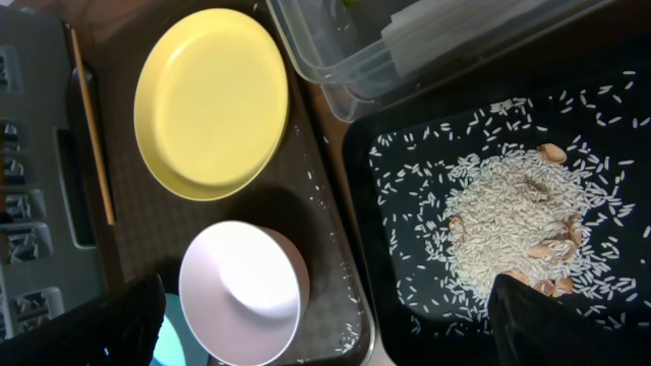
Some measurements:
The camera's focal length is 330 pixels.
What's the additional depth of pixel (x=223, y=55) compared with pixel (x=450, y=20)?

15.0 cm

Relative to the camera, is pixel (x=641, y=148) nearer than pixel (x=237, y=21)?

Yes

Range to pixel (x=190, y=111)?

34.2 cm

